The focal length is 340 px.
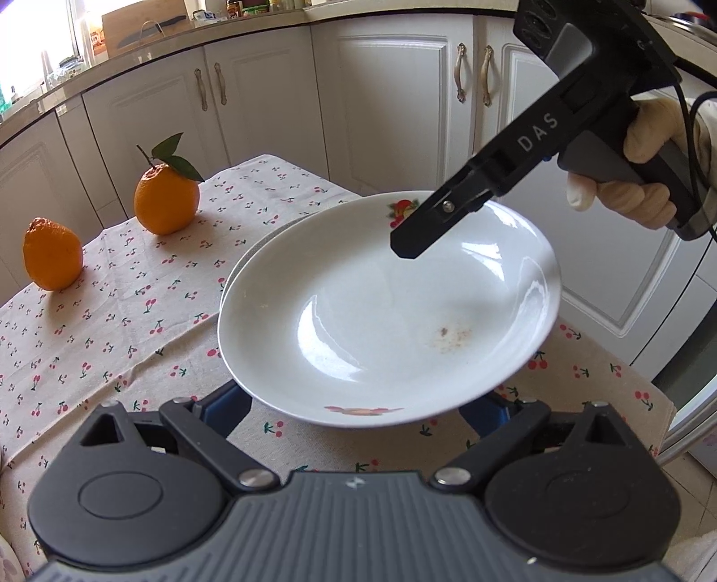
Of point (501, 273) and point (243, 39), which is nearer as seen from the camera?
point (501, 273)

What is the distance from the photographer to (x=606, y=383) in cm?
17.4

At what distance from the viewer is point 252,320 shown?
0.169 metres

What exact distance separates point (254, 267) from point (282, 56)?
103.9 centimetres

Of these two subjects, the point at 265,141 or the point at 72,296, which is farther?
the point at 265,141

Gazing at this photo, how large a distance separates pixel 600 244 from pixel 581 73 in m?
0.640

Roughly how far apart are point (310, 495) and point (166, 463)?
0.108 ft

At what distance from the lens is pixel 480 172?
113mm

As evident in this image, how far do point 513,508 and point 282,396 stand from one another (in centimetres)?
9.7

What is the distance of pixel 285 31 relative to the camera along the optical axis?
800 millimetres

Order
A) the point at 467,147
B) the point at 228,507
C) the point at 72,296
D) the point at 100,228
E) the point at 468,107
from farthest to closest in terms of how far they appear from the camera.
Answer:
the point at 100,228 > the point at 467,147 > the point at 468,107 > the point at 72,296 > the point at 228,507

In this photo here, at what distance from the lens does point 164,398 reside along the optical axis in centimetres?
19.4

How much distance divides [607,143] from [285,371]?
20.4 centimetres

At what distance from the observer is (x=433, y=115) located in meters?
0.728

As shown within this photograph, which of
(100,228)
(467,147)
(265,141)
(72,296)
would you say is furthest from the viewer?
(265,141)

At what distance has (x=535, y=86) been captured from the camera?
1.609 feet

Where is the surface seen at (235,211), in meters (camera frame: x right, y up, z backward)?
(-0.140, 0.105, -0.365)

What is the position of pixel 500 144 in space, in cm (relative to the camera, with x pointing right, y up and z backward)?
(5.5, 5.9, -10.7)

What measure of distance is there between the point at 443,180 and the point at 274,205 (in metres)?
0.618

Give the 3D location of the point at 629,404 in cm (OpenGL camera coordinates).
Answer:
(18.4, -7.0, -15.9)

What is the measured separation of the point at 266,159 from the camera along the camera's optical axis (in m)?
0.477

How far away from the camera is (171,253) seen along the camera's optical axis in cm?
31.6

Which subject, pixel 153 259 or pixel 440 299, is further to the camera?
pixel 153 259
